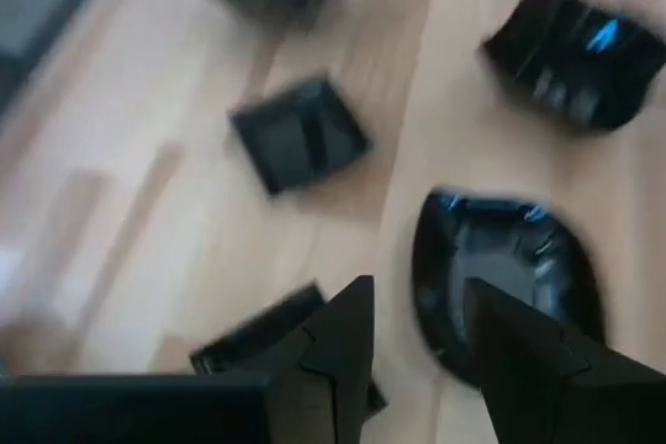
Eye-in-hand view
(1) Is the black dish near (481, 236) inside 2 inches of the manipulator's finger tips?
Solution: no
